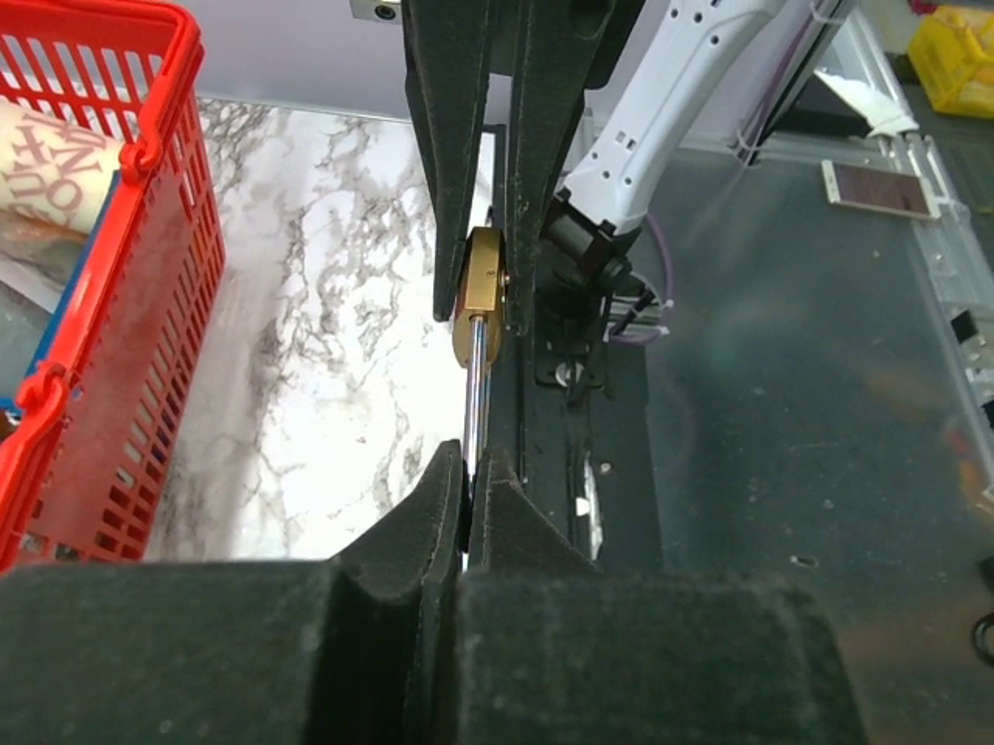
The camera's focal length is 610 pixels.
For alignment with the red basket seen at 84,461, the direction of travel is left.
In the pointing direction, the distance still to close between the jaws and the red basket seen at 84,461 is 105 mm.
